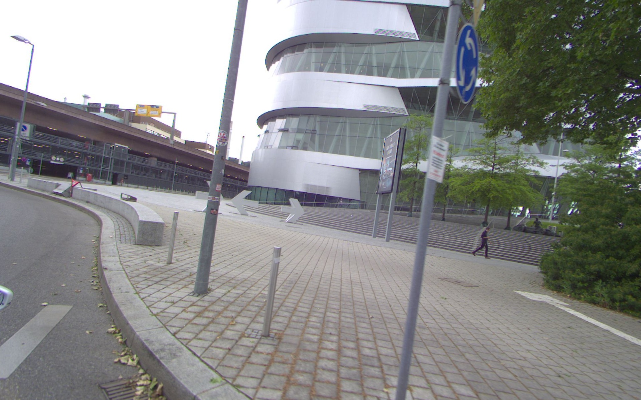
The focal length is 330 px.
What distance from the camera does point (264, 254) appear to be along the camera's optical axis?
8427mm

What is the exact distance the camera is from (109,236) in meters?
7.80

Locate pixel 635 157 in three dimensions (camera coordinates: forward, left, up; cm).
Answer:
(3025, -2883, 454)

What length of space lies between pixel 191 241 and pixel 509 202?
34.1 m

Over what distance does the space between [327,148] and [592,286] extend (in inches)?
2205

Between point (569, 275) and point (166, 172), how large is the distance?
8259 centimetres

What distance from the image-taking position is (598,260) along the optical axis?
8261 millimetres

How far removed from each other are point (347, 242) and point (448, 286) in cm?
674

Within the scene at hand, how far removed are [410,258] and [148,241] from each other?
874 cm

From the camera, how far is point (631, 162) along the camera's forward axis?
29.1 m

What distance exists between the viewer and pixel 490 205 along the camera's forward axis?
35.5 m

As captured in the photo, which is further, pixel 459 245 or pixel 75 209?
pixel 459 245

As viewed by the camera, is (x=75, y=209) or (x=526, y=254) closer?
(x=75, y=209)

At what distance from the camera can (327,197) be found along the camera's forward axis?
63.1 metres

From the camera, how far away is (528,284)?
32.9 ft

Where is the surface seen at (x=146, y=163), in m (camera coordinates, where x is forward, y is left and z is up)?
(79.58, 42.33, 10.66)

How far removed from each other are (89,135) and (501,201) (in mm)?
71199

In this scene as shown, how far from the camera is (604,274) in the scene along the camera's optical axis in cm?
851

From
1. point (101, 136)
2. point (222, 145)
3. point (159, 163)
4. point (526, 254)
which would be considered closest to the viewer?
point (222, 145)

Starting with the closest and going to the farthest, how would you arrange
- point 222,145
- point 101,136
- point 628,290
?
1. point 222,145
2. point 628,290
3. point 101,136

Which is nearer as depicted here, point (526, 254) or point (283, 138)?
point (526, 254)

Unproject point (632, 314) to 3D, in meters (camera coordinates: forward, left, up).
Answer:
(7.43, -7.01, -2.30)

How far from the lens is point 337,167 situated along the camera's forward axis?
206 ft
